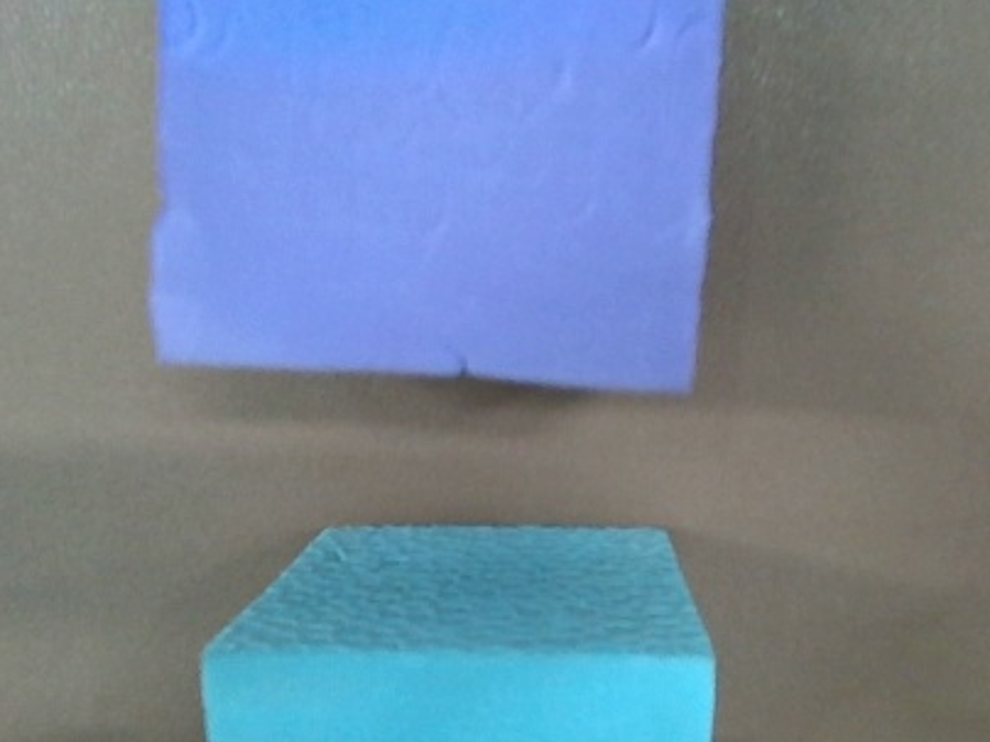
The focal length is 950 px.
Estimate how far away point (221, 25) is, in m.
0.098
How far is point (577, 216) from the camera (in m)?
0.100
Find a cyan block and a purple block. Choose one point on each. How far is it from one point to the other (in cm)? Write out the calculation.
Cyan block: at (457, 677), depth ≈ 10.3 cm
Purple block: at (439, 101), depth ≈ 9.9 cm
Offset across the image ≈ 6.1 cm
Depth offset = 10.3 - 9.9 = 0.4 cm
Distance = sqrt(offset across the image^2 + depth offset^2) = sqrt(6.1^2 + 0.4^2) = 6.1 cm
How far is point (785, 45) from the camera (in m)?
0.150
